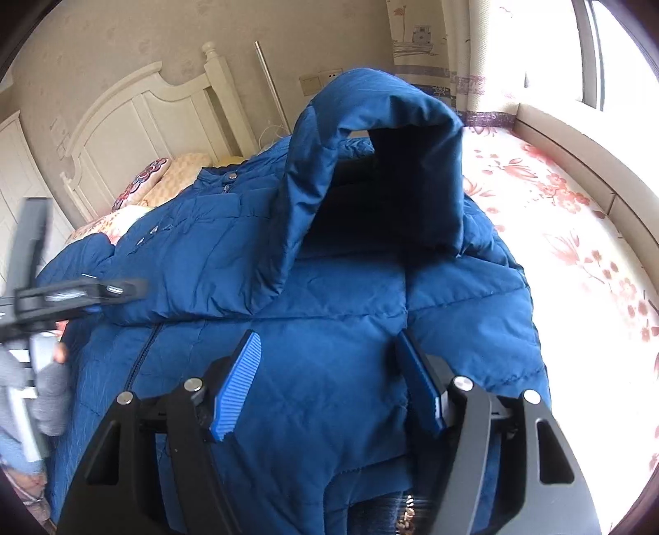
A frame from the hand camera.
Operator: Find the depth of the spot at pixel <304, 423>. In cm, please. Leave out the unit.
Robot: 8.1
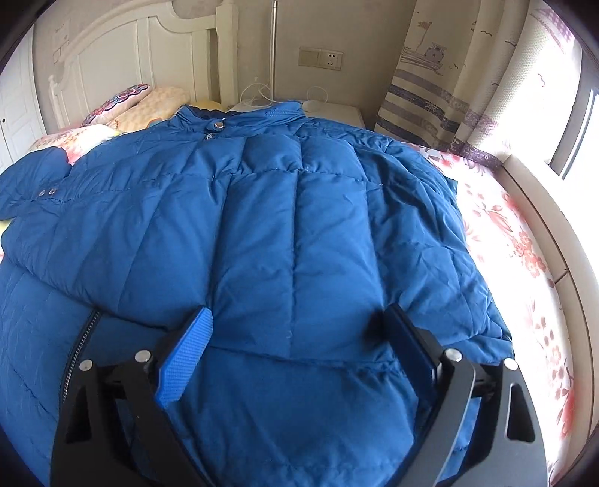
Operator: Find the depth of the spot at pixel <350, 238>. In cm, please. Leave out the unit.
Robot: 13.2
